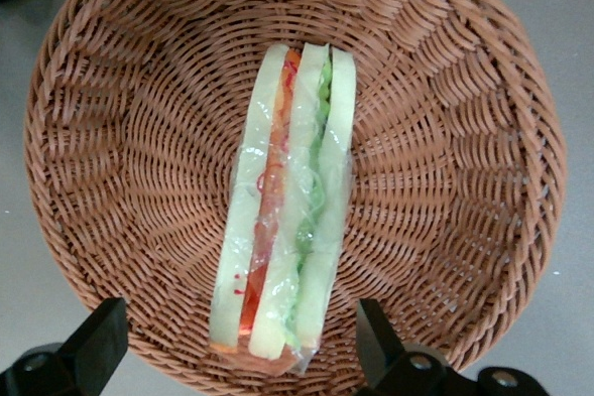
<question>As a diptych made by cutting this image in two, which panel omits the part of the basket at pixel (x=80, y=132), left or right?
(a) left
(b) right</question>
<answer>b</answer>
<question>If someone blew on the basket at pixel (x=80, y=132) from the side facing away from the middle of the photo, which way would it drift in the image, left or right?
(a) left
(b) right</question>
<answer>b</answer>
